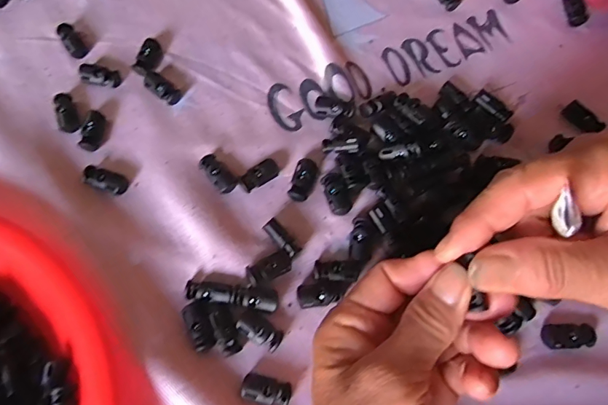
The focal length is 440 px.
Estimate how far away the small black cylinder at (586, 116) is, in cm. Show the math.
Opposite edges: (565, 105), (599, 132)
Real span ≈ 3.0 cm
Span in the image = √((599 − 565)² + (132 − 105)²) = 43 px
Depth = focal length × real span / span in the image = 440 × 3.0 / 43 = 30.7 cm
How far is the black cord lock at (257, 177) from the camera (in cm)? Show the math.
Opposite edges: (242, 187), (277, 163)
Real span ≈ 2.8 cm
Span in the image = √((277 − 242)² + (187 − 163)²) = 42 px
Depth = focal length × real span / span in the image = 440 × 2.8 / 42 = 29.3 cm
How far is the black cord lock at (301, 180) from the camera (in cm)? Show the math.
Opposite edges: (311, 158), (295, 202)
Real span ≈ 3.0 cm
Span in the image = √((311 − 295)² + (202 − 158)²) = 47 px
Depth = focal length × real span / span in the image = 440 × 3.0 / 47 = 28.1 cm
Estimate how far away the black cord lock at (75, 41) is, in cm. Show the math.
Opposite edges: (60, 23), (84, 57)
Real span ≈ 3.1 cm
Span in the image = √((84 − 60)² + (57 − 23)²) = 42 px
Depth = focal length × real span / span in the image = 440 × 3.1 / 42 = 32.5 cm
